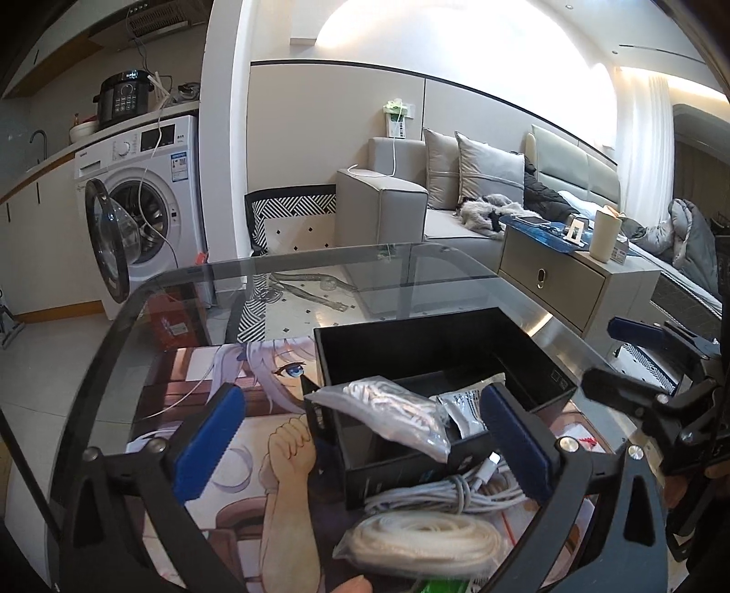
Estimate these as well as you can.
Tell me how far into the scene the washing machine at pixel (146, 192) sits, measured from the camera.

30.8 inches

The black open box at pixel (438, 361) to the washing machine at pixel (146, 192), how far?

45.7 inches

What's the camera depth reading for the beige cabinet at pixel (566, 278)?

25.0 inches

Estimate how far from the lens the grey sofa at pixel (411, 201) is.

35.5 inches

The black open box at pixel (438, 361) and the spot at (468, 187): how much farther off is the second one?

40.0 inches

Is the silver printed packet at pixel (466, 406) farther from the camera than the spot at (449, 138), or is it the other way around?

The spot at (449, 138)

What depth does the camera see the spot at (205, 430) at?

2.9 inches

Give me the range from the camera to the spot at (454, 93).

54.3 inches

